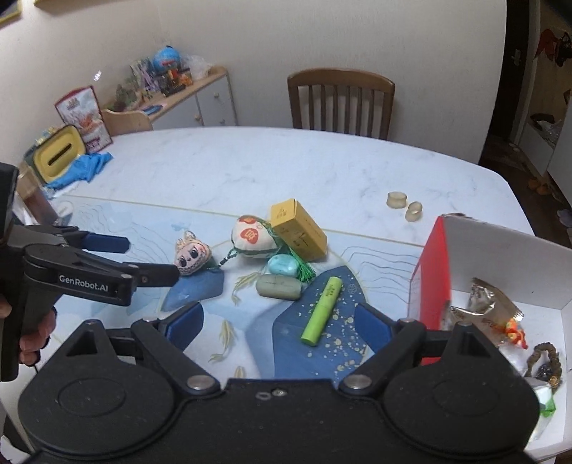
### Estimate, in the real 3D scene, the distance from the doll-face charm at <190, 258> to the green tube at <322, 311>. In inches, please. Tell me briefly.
Around 6.8 in.

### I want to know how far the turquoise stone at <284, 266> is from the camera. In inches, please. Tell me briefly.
Somewhere near 12.1 in.

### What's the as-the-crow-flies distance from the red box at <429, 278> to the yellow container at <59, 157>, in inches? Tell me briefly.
My estimate is 36.3 in.

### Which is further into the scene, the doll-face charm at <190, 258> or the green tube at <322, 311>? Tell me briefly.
My answer is the doll-face charm.

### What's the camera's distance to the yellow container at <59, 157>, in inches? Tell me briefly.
Looks like 22.1 in.

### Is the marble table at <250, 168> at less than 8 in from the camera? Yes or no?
No

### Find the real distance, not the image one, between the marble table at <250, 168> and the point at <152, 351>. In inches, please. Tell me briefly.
Best guess: 18.0 in.

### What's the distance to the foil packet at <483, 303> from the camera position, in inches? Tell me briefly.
It's roughly 8.7 in from the lens.

